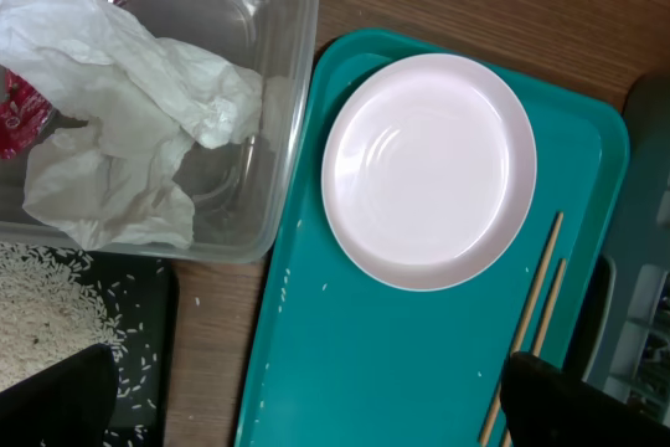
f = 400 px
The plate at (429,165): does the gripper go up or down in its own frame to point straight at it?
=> Shift down.
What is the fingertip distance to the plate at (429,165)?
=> 26.9 centimetres away.
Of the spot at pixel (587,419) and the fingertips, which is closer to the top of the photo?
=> The fingertips are closer to the top edge than the spot at pixel (587,419).
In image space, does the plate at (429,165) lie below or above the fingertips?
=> The plate at (429,165) appears above the fingertips in the image.
